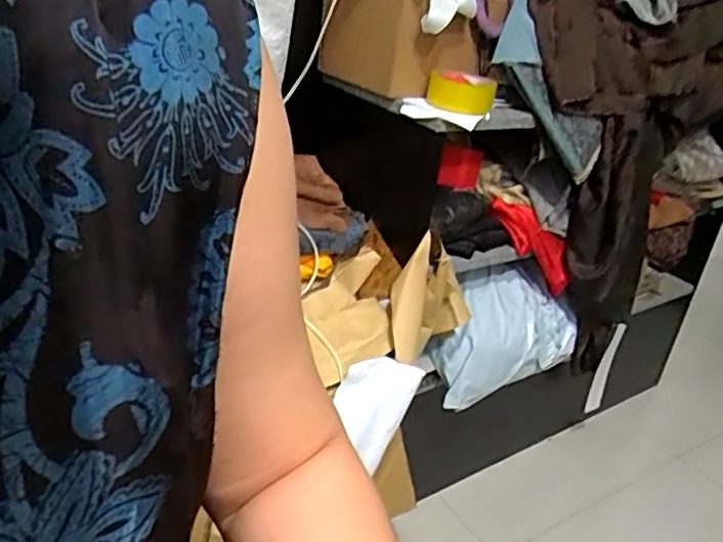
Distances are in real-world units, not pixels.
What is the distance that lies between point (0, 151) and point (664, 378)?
1.907 m

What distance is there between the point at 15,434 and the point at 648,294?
5.461 ft

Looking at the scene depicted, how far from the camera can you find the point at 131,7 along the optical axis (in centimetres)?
20.2

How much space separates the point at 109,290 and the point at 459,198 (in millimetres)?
917

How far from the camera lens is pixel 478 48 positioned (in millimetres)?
970

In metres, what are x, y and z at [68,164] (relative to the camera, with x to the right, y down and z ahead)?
(-0.083, -0.030, 0.183)

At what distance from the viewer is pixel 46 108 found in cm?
17.5

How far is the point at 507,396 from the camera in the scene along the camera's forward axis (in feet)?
4.443

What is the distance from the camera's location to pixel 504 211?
1.100m

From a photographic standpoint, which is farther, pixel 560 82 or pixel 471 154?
pixel 471 154

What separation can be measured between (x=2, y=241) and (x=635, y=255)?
1039 mm

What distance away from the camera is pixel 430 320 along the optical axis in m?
0.950

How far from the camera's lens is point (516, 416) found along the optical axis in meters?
1.346

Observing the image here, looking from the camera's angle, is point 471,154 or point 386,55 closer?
point 386,55

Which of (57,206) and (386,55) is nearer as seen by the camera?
(57,206)

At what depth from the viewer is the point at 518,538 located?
1.247m

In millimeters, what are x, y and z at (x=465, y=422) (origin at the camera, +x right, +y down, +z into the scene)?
(225, 329, 1394)

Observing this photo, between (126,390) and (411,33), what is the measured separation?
80.2 centimetres

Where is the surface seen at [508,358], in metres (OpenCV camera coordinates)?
(0.263, 0.157, 1.153)

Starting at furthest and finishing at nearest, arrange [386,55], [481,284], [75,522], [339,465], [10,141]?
[481,284] → [386,55] → [339,465] → [75,522] → [10,141]

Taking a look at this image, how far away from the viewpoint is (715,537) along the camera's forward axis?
1.419 metres

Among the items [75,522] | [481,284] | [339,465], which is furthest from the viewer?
[481,284]

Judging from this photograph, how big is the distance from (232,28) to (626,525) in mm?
1452
